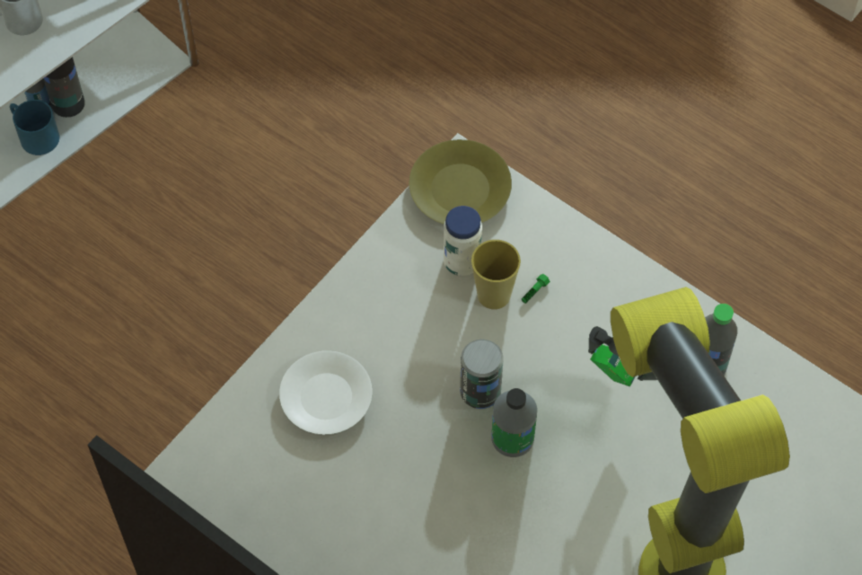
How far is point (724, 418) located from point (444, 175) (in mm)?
988

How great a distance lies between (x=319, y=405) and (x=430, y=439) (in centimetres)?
18.7

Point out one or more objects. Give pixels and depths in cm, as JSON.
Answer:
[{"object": "bottle", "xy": [514, 423], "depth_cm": 291.4}]

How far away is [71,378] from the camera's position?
4.07m

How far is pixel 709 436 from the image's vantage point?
7.829 ft

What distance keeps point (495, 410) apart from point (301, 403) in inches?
12.89

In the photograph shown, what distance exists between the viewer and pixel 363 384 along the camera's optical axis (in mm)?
3054

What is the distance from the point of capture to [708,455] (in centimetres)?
237.9

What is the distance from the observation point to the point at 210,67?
446.0cm

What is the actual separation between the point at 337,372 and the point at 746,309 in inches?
53.67

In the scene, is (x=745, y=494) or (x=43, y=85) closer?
(x=745, y=494)

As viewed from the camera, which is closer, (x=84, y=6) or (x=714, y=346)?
(x=714, y=346)

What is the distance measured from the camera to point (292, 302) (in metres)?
4.16

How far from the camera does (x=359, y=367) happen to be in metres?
3.06

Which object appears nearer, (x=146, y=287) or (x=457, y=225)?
(x=457, y=225)

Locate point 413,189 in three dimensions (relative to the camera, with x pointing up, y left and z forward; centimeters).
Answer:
(16.6, 3.0, 322.5)

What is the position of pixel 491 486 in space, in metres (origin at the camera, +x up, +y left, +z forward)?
(-0.310, -0.095, 2.984)

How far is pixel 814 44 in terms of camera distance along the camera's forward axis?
449.1cm
